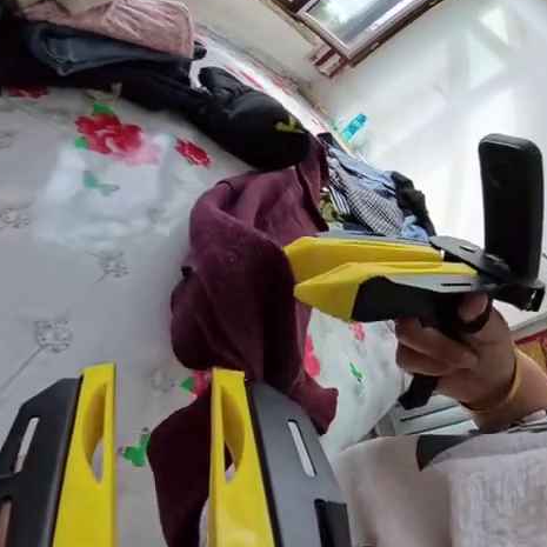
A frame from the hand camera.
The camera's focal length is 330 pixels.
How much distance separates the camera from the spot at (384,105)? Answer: 361 centimeters
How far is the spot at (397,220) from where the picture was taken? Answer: 195 centimeters
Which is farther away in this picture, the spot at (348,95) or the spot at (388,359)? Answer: The spot at (348,95)
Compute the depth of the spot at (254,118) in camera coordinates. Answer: 119 centimeters
